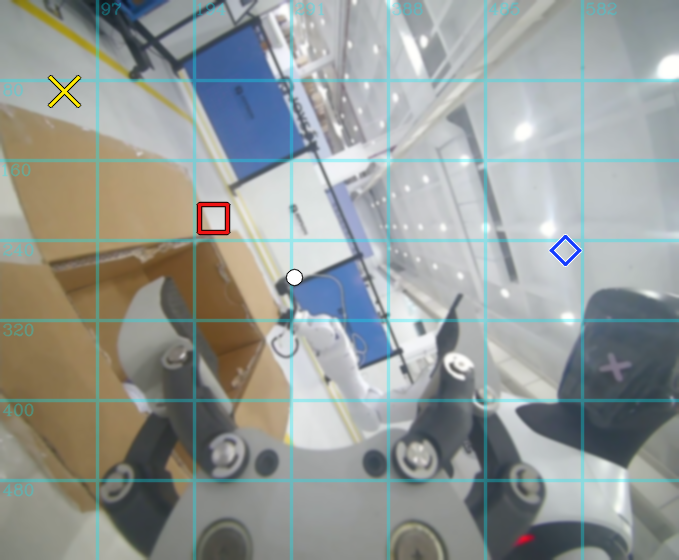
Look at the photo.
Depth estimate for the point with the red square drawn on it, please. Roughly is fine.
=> 235 centimetres
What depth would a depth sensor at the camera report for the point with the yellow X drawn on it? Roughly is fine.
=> 115 centimetres
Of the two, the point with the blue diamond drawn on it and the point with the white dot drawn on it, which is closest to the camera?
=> the point with the white dot drawn on it
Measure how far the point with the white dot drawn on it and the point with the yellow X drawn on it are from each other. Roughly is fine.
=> 257 centimetres
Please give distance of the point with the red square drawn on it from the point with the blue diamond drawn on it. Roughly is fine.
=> 533 centimetres
